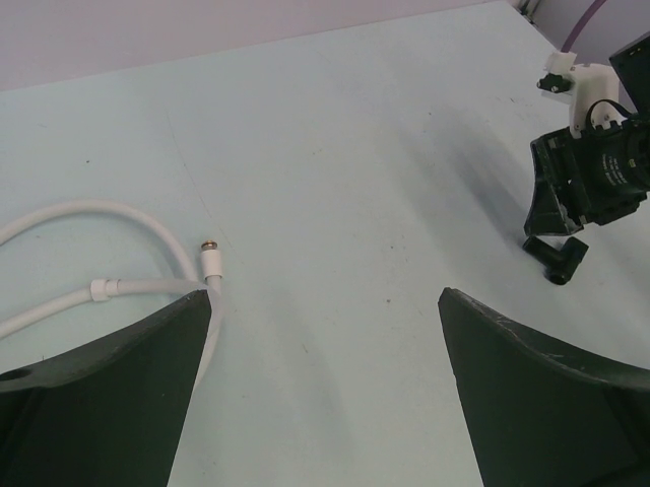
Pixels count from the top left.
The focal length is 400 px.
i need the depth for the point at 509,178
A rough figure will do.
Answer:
21 inches
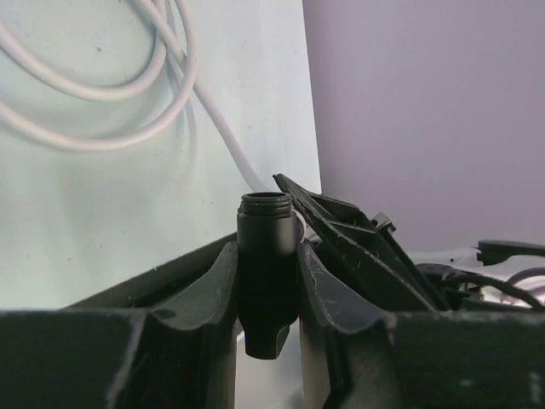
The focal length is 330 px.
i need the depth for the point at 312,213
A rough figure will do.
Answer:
8 inches
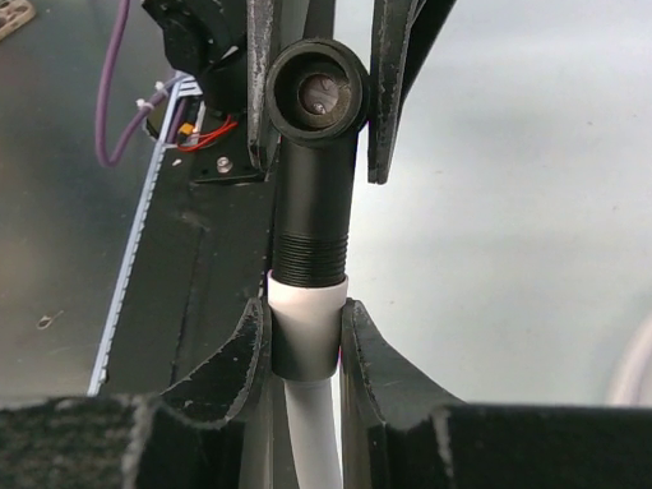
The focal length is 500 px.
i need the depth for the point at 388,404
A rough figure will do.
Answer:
3 inches
